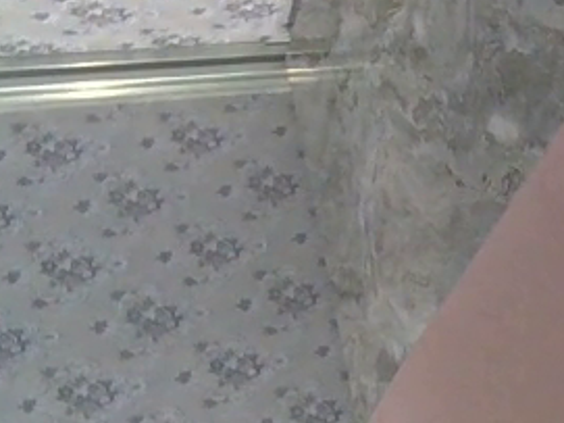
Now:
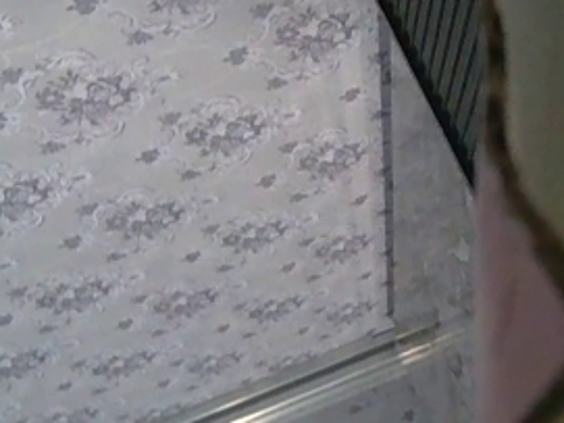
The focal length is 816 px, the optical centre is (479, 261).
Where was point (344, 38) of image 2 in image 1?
out of view
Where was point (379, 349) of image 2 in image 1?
[269, 57]
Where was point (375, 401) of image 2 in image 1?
[251, 107]
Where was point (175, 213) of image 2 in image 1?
out of view
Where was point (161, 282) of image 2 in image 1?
out of view
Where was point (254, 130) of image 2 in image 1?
out of view
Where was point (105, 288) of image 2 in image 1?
out of view
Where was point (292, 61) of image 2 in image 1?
out of view
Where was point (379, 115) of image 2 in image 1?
out of view
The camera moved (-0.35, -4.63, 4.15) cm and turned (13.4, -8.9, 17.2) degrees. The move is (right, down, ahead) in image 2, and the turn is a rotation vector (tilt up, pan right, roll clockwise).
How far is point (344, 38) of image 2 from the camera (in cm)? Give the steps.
Same point in image 1: out of view, so can't triangulate
Depth ~ 48.3 cm
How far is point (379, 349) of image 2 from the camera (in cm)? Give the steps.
Same point in image 1: (269, 57)
Lens distortion: small
With the camera's turn undone = (269, 57) rotated by (-13.4, 8.9, -17.2) degrees = (382, 301)
Disparity in y = 301 - 349 = -48 px
Pixels from centre = 301 - 261 = 40 px
Depth = (focal length * move down - pixels from centre * move ahead) / disparity = (816 * (-4.63) - 40 * 4.15) / (-48) = (-3778.08 - 166) / (-48) = -3944.08 / (-48) = 82.2 cm
